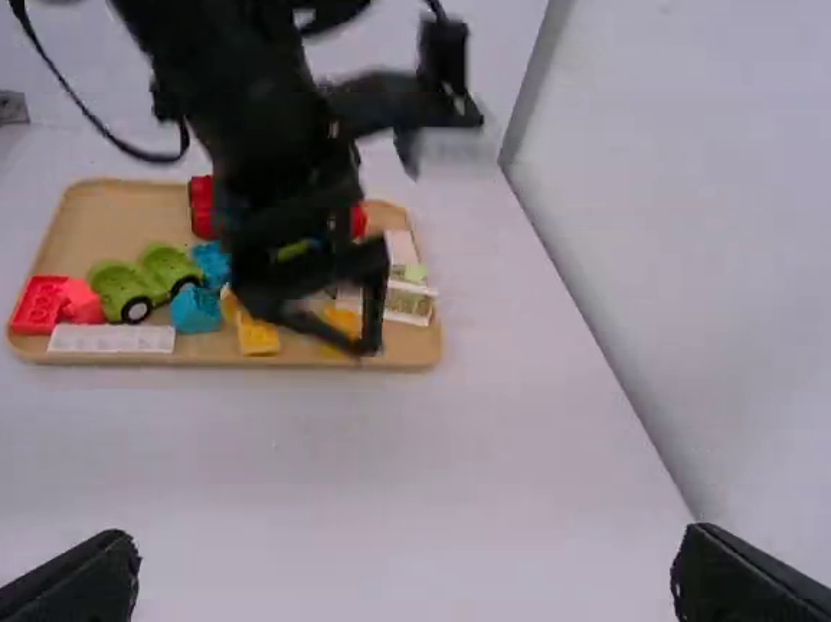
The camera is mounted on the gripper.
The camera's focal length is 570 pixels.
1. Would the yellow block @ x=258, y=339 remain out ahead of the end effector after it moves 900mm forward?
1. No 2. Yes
1.
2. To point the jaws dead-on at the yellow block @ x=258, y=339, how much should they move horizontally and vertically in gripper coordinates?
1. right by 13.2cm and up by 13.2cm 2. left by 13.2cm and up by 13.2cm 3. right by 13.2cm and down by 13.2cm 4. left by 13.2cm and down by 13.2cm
4.
